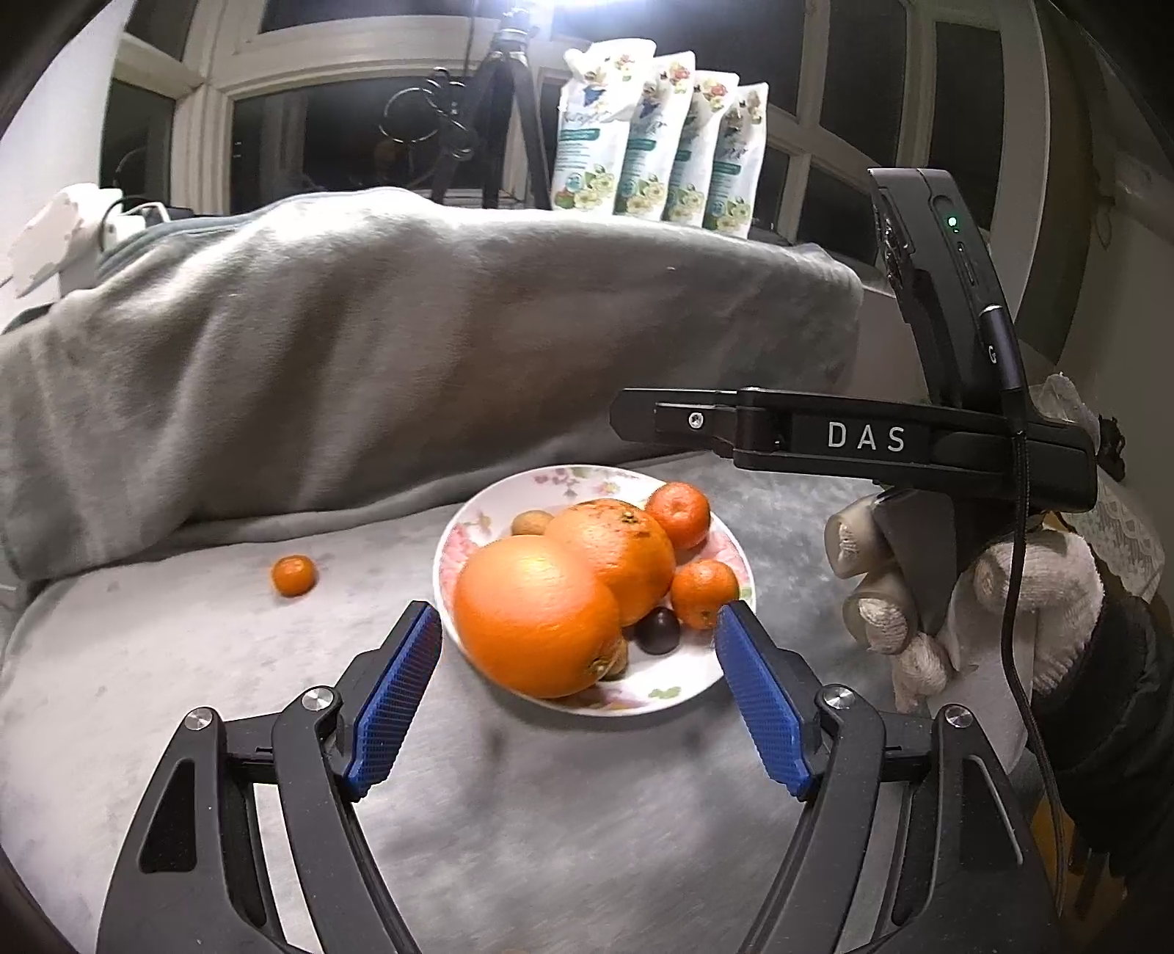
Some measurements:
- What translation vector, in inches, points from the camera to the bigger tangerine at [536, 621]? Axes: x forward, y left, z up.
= (6.1, 0.6, -1.8)
